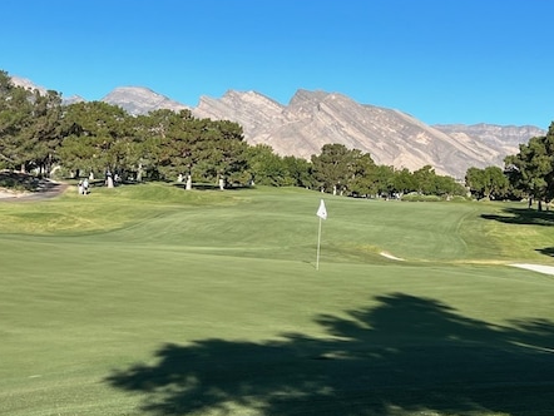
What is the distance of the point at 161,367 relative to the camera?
1327 centimetres

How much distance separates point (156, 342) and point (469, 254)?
48.4 m

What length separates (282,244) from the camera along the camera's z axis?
2160 inches

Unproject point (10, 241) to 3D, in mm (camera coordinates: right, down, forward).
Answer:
(-16399, 2051, 35580)

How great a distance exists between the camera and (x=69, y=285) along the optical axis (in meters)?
23.4

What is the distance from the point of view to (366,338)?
59.7 feet

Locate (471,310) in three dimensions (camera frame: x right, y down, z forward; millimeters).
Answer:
(7637, 3998, 23534)

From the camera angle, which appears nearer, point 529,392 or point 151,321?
point 529,392

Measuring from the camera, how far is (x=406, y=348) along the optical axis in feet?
53.0

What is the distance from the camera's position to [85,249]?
35.1 meters

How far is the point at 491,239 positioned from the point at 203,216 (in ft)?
110

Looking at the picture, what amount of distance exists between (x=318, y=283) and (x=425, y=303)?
5.38m

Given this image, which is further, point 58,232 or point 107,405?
point 58,232

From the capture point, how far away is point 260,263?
3404 cm

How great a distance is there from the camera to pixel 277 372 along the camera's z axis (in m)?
12.6

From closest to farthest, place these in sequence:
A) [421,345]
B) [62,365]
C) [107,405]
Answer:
[107,405] → [62,365] → [421,345]

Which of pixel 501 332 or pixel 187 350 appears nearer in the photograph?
pixel 187 350

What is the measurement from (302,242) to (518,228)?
34690 millimetres

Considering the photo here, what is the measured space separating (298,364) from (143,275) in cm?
1525

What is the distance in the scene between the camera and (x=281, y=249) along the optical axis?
4552 cm

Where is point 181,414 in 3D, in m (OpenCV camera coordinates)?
(-1.57, 3.37, 9.69)

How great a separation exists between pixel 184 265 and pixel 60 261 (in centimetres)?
621

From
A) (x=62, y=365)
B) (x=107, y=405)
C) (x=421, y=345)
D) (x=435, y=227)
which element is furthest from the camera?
(x=435, y=227)
